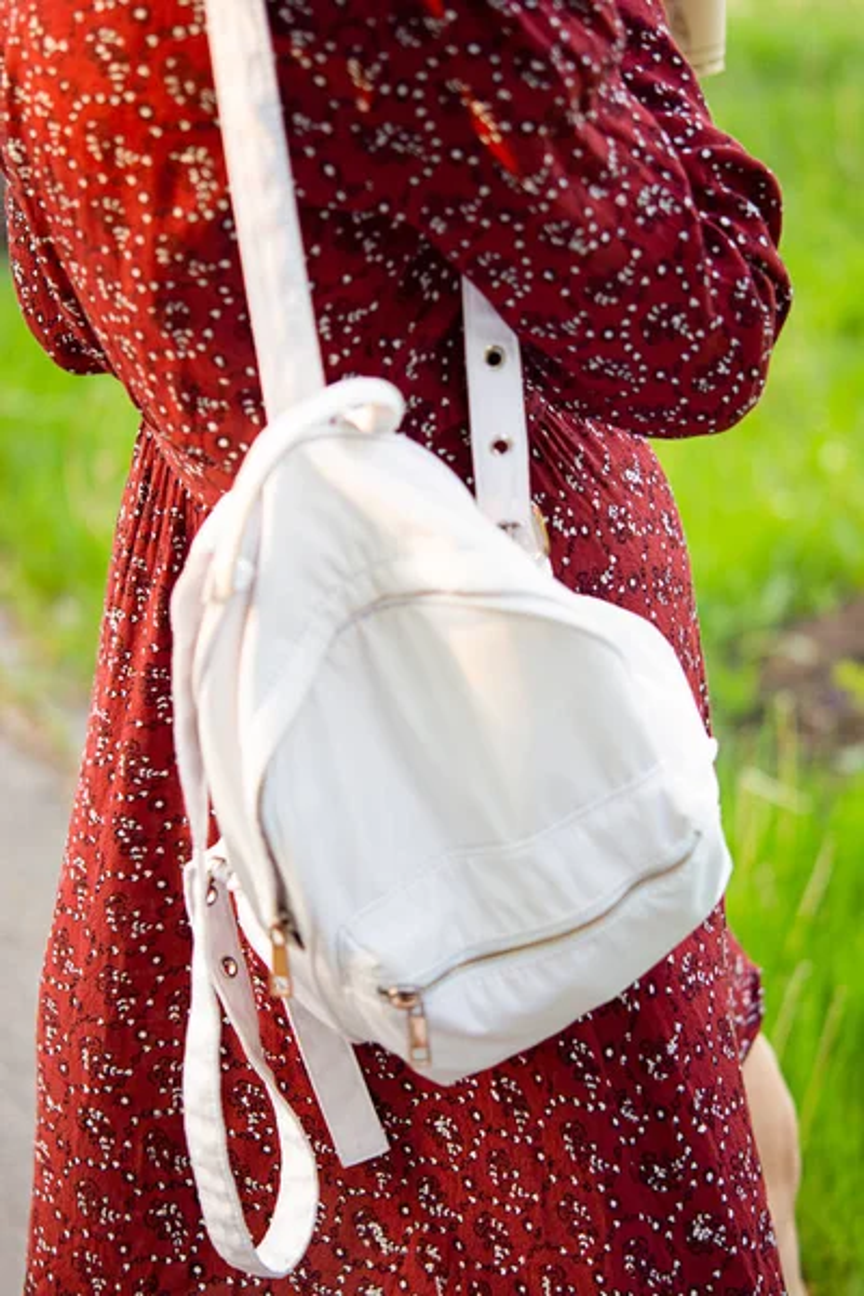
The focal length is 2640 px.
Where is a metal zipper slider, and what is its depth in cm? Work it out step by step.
Pixel: (279, 962)
Endpoints: (277, 923), (281, 996)
Apparent size = √((281 − 277)² + (996 − 923)²) = 73 px
Physical size ≈ 3.6 cm
Distance = focal length × physical size ÷ apparent size = 2640 × 3.6 ÷ 73 = 130.2 cm
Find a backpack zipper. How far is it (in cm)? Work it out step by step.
Pixel: (417, 994)
Endpoints: (409, 1016), (698, 839)
Apparent size = √((698 − 409)² + (1016 − 839)²) = 339 px
Physical size ≈ 16.2 cm
Distance = focal length × physical size ÷ apparent size = 2640 × 16.2 ÷ 339 = 126.2 cm
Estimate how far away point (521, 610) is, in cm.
123.7
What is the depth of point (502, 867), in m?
1.27
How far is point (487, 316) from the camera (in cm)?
130.5
